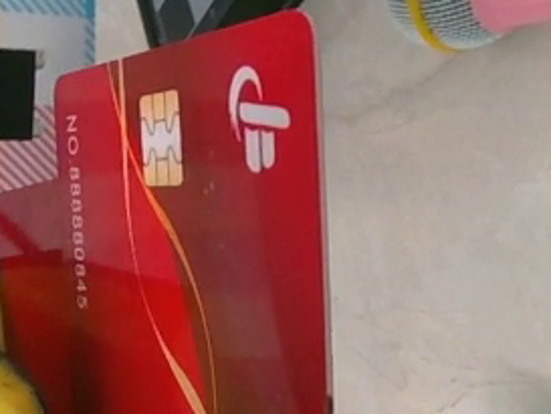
camera to the red credit card located at <198, 287> distance pls -> The estimated depth of the red credit card located at <198, 287> from the camera is 9.3 centimeters.
What's the extra depth of point <352, 299> beyond point <420, 35>? -> Point <352, 299> is farther from the camera than point <420, 35> by 11.3 centimeters.
Assess if point <541, 154> is at a larger distance from the camera than point <61, 215>. Answer yes or no. -> yes
How far from the camera would you say point <418, 239> is? -> The camera sees point <418, 239> at a depth of 38.7 centimeters.
